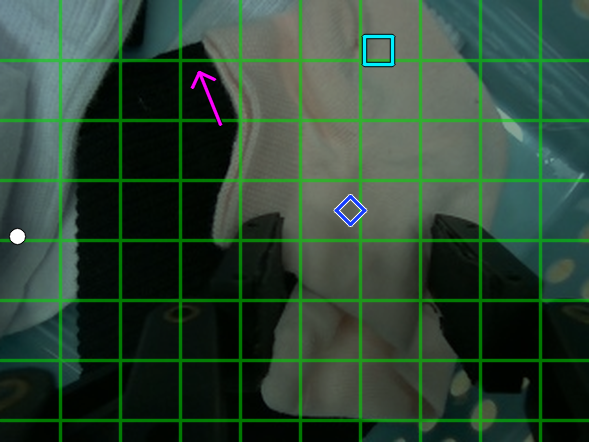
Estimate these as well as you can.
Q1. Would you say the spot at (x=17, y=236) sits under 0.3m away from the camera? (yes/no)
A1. Yes

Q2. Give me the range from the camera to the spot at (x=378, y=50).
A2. Approx. 0.112m

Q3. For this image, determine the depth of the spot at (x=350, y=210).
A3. Approx. 0.108m

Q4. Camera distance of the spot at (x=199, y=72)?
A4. Approx. 0.113m

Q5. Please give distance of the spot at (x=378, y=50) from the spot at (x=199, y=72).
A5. Approx. 0.050m

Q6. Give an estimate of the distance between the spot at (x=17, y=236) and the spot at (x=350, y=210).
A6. Approx. 0.094m

